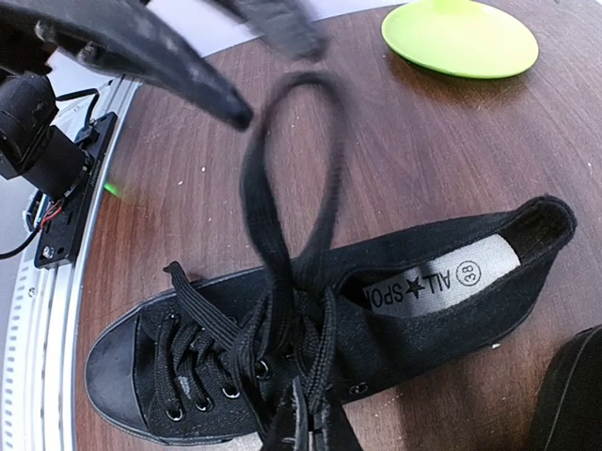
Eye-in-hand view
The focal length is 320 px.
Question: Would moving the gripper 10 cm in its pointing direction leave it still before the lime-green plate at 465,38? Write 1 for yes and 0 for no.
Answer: 1

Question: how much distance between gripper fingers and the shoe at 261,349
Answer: about 2.7 cm

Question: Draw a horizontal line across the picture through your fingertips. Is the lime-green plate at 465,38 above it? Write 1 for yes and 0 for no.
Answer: 1

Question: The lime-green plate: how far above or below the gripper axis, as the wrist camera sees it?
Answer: up: 15.3 cm

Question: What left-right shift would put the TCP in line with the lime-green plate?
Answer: right: 15.4 cm

